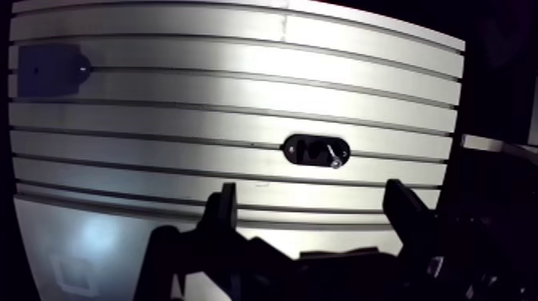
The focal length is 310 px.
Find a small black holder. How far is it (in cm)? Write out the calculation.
Position in the image: (316, 150)
Endpoints: (280, 147), (349, 154)
Apparent size = √((349 - 280)² + (154 - 147)²) = 69 px
Real size ≈ 10.7 cm
Distance from the camera = focal length · real size / apparent size = 310 · 10.7 / 69 = 48.1 cm
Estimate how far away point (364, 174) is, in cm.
47.8
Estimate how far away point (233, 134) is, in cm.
44.8
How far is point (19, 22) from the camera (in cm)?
37.1
